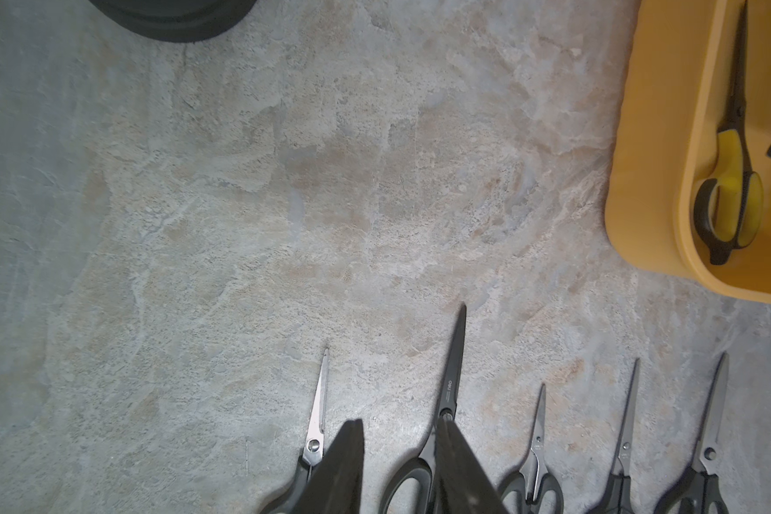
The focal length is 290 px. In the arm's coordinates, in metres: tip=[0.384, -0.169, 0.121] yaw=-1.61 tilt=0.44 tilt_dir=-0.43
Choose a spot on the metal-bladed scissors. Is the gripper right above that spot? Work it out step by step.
Metal-bladed scissors: at (531, 480)
Going straight down, the gripper lands at: (377, 325)
Error right in the picture ≈ 0.118 m
Error up in the picture ≈ -0.120 m
Picture right, in the arm's axes = (cos(yaw), sin(yaw)) = (cos(-1.61), sin(-1.61)) = (-0.039, -0.999)
Picture up, in the arm's axes = (-sin(yaw), cos(yaw)) = (0.999, -0.039)
Move = error right × picture right + error up × picture up = 0.118 × (-0.039, -0.999) + (-0.120) × (0.999, -0.039) = (-0.124, -0.113) m
New position = tip + move = (0.384, -0.169) + (-0.124, -0.113) = (0.260, -0.282) m
Length of the move = √((-0.124)² + (-0.113)²) = 0.168 m
Lined up (within 0.02 m)? 0.168 ≥ 0.02, so no
